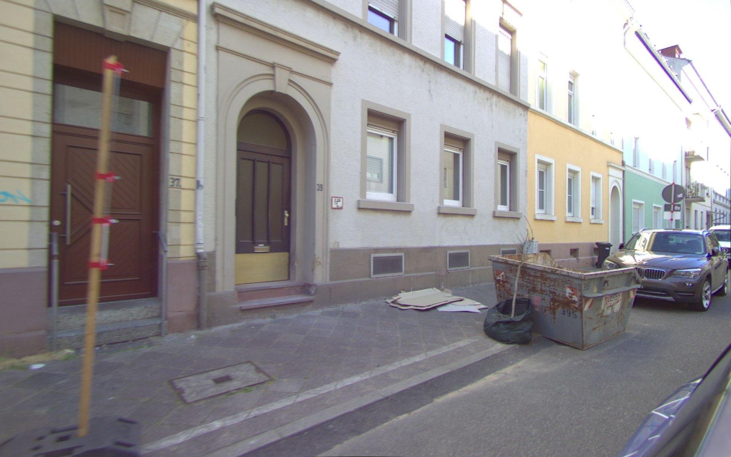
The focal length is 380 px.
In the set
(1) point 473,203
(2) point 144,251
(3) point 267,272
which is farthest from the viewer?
(1) point 473,203

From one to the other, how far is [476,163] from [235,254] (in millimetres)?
6185

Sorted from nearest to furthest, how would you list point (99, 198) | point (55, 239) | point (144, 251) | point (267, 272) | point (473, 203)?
point (55, 239) → point (99, 198) → point (144, 251) → point (267, 272) → point (473, 203)

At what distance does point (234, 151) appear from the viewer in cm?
562

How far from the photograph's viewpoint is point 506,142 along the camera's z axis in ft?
33.4

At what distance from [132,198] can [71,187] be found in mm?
666

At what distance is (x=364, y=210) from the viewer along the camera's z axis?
6890 millimetres

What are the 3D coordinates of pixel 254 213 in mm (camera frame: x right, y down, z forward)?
(-1705, -162, 6071)

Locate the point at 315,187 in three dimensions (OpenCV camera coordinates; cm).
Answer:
(-75, -57, 622)

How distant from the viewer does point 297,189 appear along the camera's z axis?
637cm

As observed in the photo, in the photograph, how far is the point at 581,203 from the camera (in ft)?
44.9

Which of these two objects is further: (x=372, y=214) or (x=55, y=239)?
(x=372, y=214)

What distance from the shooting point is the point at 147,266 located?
5177mm

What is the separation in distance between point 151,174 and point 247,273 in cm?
194

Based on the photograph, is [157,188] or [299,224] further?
[299,224]

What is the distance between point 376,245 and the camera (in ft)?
23.0

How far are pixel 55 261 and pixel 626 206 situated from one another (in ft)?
65.4

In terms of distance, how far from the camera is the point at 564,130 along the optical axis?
1265 centimetres

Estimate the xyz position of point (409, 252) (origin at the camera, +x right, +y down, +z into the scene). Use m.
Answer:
(0.98, 0.54, 7.60)

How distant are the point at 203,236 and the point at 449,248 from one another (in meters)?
5.33

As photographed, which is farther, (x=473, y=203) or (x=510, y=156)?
(x=510, y=156)

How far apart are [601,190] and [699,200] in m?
21.1

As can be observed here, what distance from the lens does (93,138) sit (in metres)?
4.79
